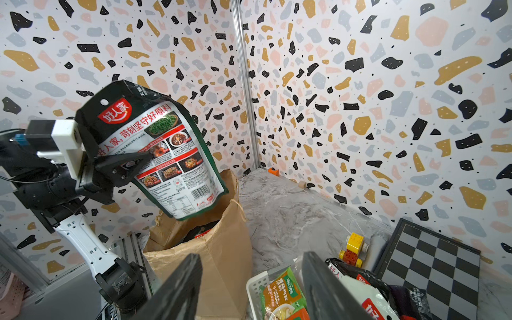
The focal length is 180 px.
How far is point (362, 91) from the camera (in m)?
0.579
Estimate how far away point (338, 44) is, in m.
0.582
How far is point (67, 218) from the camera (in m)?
0.451
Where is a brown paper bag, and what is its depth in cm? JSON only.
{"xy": [224, 249], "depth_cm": 39.4}
